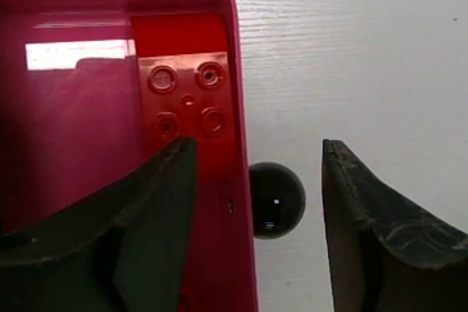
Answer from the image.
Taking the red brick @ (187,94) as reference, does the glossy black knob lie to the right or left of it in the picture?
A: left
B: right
B: right
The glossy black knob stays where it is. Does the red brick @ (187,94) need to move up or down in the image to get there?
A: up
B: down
B: down
